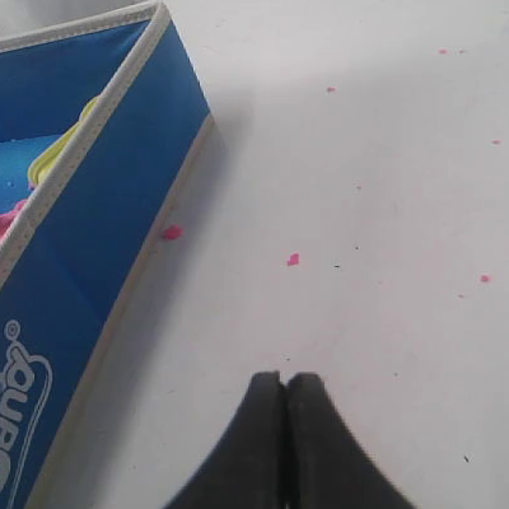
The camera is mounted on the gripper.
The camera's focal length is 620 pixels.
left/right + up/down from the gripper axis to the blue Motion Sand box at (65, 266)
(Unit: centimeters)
10.2 cm left; 3.8 cm down
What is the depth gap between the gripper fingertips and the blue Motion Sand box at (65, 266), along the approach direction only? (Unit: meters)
0.174 m
